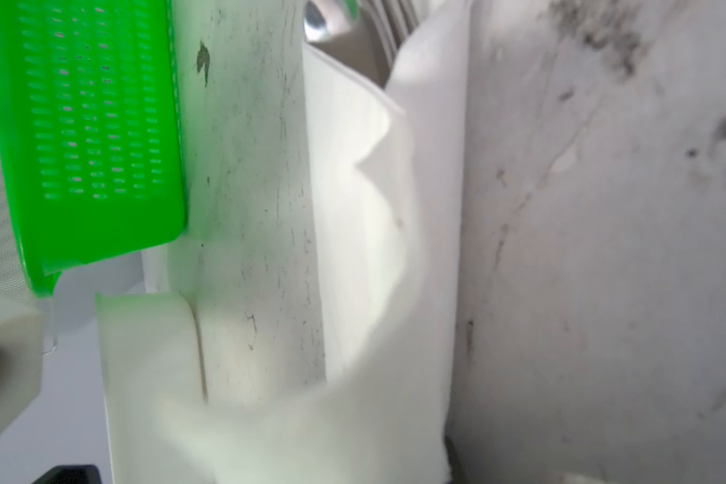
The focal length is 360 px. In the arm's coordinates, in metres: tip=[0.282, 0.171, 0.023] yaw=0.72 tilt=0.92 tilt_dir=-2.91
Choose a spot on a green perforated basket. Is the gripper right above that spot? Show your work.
Green perforated basket: pixel (72, 0)
Going straight down, the gripper lands at: (434, 441)
Error right in the image ≈ -0.269 m
Error up in the image ≈ 0.194 m
Image right, in the arm's axes = (cos(yaw), sin(yaw)) = (cos(0.72), sin(0.72)) = (0.752, 0.659)
Image up, in the arm's axes = (-sin(yaw), cos(yaw)) = (-0.659, 0.752)
Move = error right × image right + error up × image up = -0.269 × (0.752, 0.659) + 0.194 × (-0.659, 0.752) = (-0.330, -0.031) m
Target = tip + move = (0.282, 0.171) + (-0.330, -0.031) = (-0.048, 0.140) m
Length of the move = √((-0.330)² + (-0.031)²) = 0.331 m
Lined up (within 0.02 m)? 0.331 ≥ 0.02, so no
